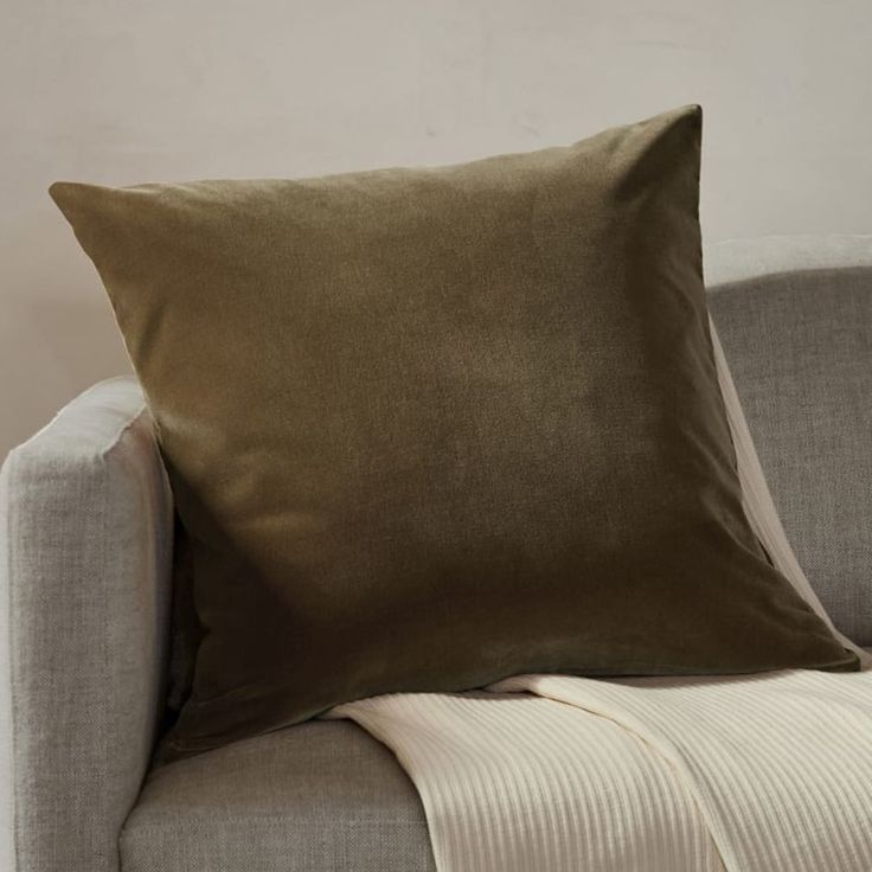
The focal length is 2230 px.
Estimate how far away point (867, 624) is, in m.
1.811
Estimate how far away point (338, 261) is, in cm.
158.9
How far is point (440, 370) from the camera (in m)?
1.564
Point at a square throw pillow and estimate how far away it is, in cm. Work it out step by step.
Pixel: (442, 427)
Edges: (51, 190), (851, 658)
Apparent size = sqrt((851 - 51)^2 + (658 - 190)^2) = 927 px
Real size: about 65.0 cm
Distance = focal length * real size / apparent size = 2230 * 65.0 / 927 = 156.4 cm
